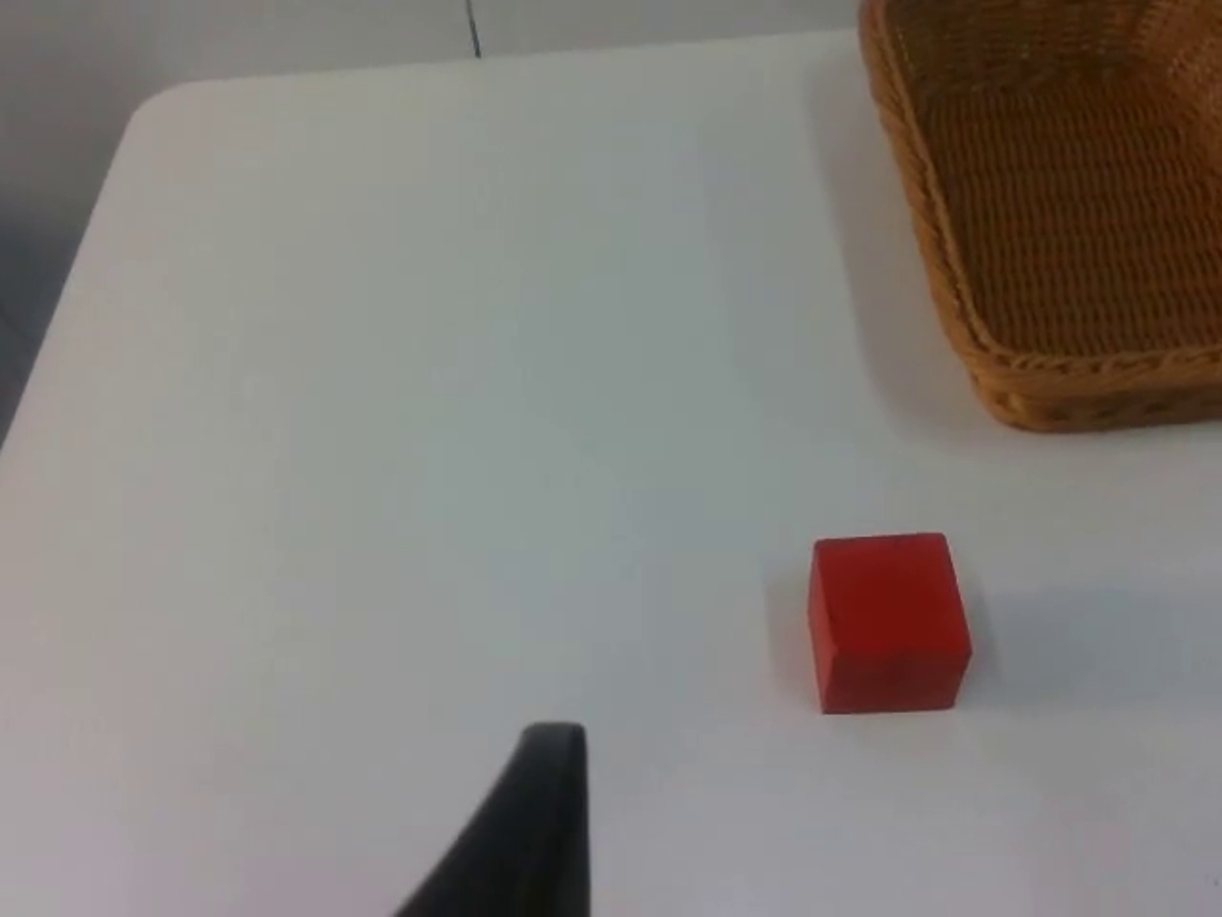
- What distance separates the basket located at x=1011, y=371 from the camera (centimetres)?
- 45.9 centimetres
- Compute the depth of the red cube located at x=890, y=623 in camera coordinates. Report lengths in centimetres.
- 41.0 centimetres
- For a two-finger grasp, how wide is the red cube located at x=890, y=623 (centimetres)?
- 5.7 centimetres
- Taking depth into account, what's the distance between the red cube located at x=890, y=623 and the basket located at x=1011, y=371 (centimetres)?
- 12.0 centimetres
